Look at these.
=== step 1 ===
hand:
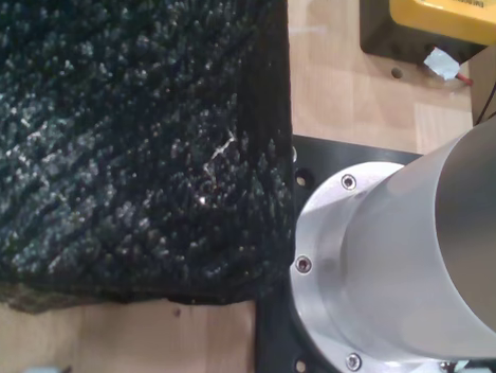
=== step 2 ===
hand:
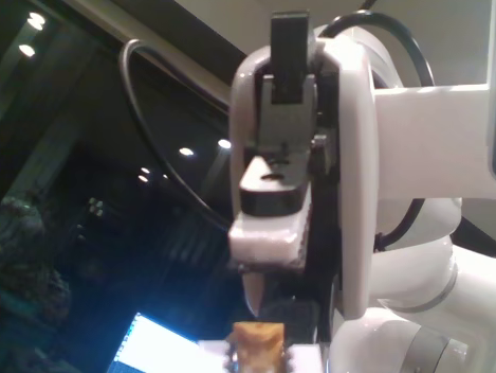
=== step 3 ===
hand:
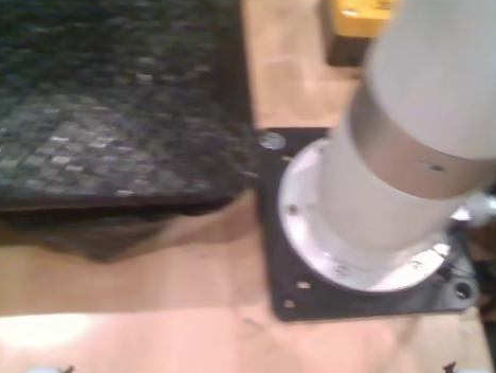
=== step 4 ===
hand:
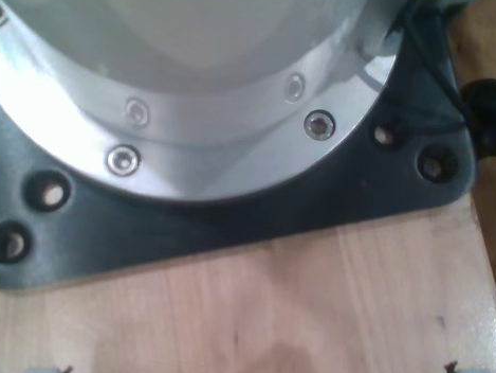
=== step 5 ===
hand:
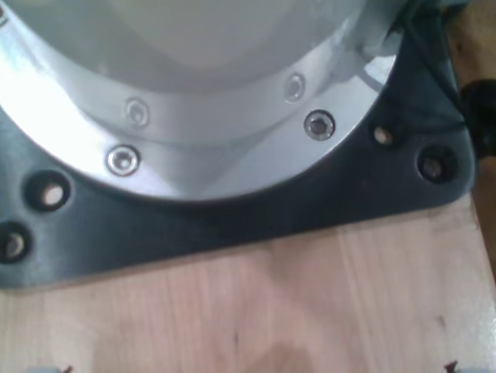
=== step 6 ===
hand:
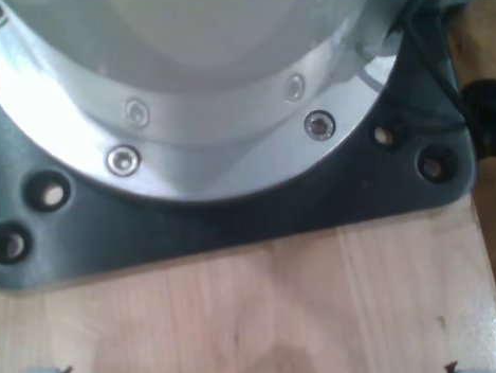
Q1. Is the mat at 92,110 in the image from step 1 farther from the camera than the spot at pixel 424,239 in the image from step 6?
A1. yes

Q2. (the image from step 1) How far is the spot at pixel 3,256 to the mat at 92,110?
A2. about 5.5 cm

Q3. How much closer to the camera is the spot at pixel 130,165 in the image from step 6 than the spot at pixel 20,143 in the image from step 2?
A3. 265.6 cm

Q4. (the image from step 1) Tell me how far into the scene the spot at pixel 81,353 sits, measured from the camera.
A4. about 29.0 cm

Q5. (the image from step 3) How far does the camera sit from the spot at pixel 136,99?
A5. about 36.1 cm

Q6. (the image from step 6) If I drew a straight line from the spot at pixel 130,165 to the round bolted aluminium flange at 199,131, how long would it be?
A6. about 2.2 cm

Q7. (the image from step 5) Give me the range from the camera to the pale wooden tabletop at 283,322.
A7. about 18.1 cm

